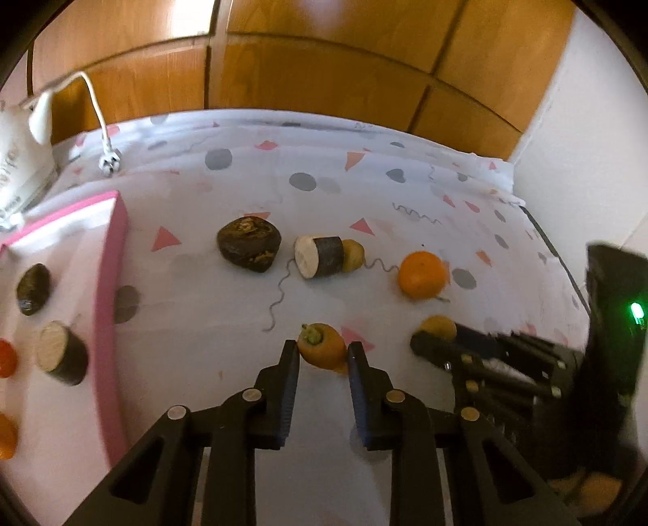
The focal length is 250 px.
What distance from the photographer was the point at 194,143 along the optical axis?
264 millimetres

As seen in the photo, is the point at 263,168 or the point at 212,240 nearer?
the point at 212,240

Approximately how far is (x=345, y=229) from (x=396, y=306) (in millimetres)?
89

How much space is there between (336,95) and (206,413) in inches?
17.95

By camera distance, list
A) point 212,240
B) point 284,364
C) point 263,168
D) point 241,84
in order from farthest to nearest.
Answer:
point 241,84 → point 263,168 → point 212,240 → point 284,364

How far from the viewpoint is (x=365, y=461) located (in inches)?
4.47

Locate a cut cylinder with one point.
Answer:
[63,358]

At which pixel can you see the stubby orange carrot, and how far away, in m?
(322, 350), 0.113 m

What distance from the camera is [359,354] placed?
10.7cm

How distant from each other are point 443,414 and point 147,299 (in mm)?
177

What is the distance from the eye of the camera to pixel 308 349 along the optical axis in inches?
4.45

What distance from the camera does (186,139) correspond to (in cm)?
26.9

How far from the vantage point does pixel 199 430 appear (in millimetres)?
64

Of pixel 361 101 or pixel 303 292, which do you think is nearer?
pixel 303 292

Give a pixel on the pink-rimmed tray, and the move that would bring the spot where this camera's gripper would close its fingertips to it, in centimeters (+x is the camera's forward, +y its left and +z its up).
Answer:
(109, 283), offset (-1.0, 14.1, 3.4)

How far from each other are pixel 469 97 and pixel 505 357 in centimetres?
53.1

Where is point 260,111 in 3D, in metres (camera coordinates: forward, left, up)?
(0.316, 0.097, 0.270)

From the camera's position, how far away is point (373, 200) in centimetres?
27.3

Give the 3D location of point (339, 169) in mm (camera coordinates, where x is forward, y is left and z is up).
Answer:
(284, -22, 138)

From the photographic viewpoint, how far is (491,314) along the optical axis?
21.1 centimetres
